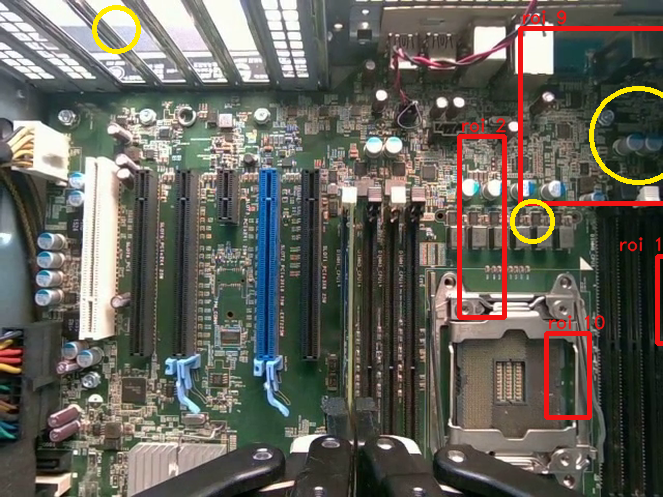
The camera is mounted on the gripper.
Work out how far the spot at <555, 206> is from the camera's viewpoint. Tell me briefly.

Approximately 7.9 in.

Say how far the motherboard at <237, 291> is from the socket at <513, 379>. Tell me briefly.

roughly 5.5 in

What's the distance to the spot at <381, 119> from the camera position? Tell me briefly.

The depth is 8.0 in.

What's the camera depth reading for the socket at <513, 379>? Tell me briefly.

The camera is 7.6 in from the socket at <513, 379>.

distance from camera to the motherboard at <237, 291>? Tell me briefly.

Somewhere near 7.9 in.

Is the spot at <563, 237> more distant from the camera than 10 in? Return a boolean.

False

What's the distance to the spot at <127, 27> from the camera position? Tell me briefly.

About 6.2 in from the camera.

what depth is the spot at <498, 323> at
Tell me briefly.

It's about 7.5 in away.

